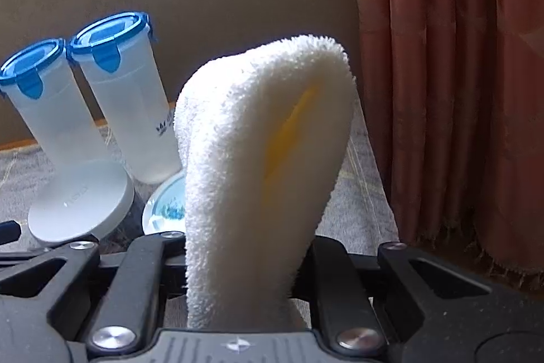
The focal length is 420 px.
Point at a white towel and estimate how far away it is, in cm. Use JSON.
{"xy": [262, 119], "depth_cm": 7.8}
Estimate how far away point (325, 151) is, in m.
0.081
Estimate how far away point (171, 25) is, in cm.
71.9
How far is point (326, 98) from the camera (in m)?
0.080
